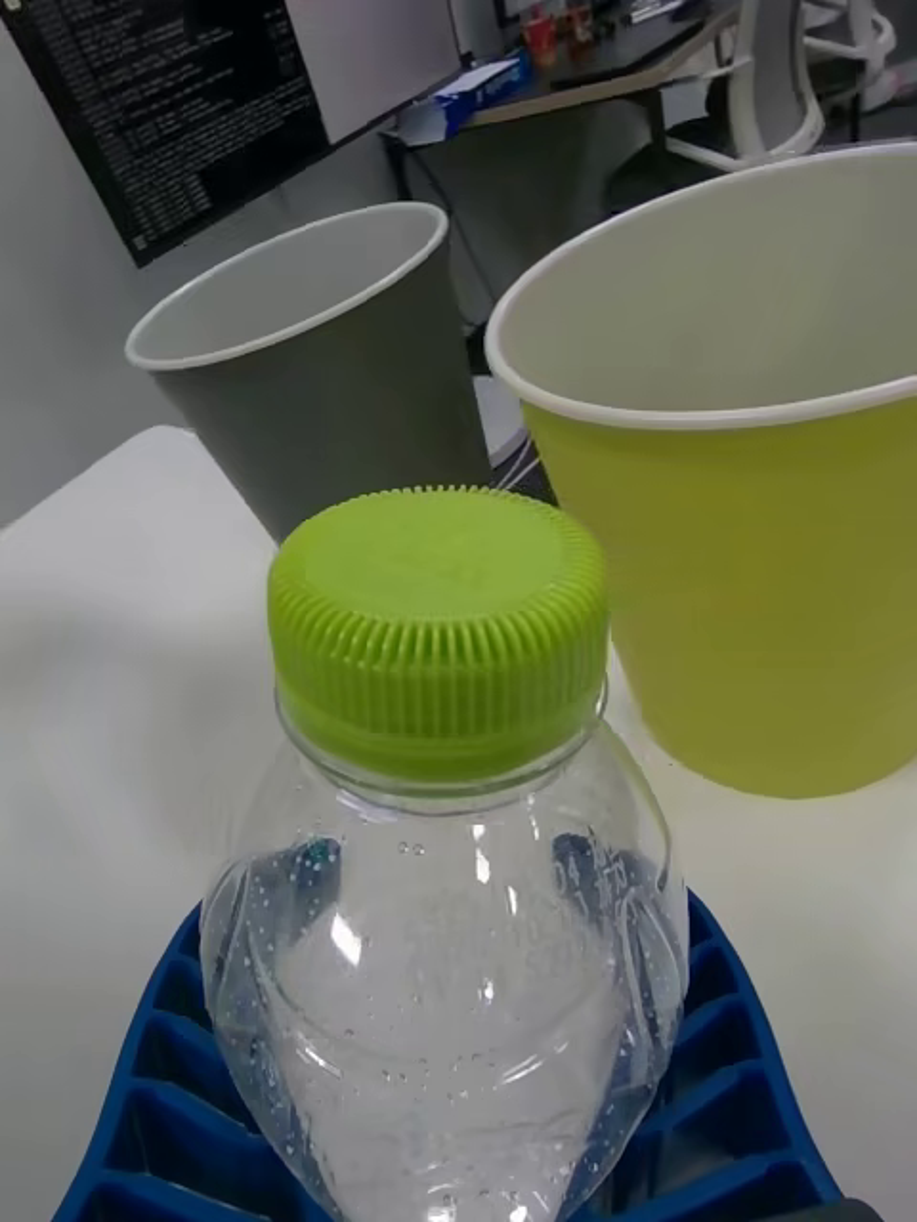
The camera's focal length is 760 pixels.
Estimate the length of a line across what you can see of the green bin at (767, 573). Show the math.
True span ≈ 28.2 cm
Opposite edges: (701, 186), (701, 774)
Span in the image = 774 - 186 = 588 px
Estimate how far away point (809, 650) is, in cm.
27.8
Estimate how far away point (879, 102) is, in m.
2.547
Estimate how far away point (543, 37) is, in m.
2.059
